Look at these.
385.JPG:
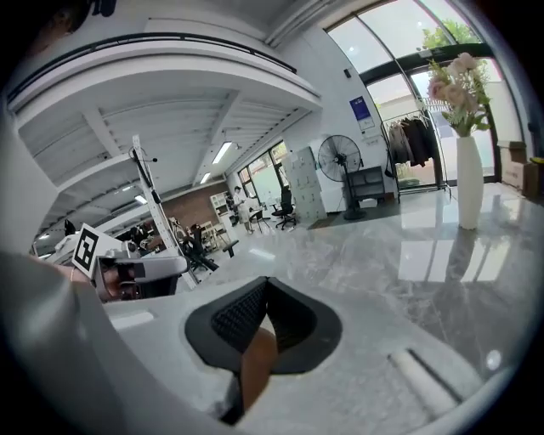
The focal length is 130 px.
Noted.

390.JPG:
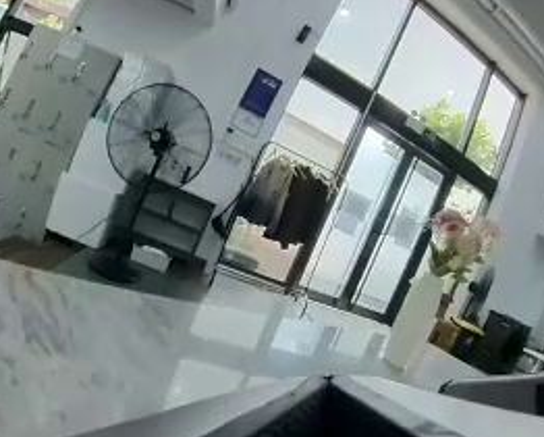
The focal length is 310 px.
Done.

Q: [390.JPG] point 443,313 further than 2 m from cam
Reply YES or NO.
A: YES
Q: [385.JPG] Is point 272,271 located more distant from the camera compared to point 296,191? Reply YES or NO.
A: NO
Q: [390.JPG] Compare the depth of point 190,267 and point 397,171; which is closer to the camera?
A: point 190,267
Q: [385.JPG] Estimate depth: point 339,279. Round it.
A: 0.2 m
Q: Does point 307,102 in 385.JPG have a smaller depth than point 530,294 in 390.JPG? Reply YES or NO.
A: YES
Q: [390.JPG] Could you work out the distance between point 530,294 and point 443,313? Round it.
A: 2.1 m
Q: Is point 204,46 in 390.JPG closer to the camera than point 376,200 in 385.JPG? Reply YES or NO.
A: NO
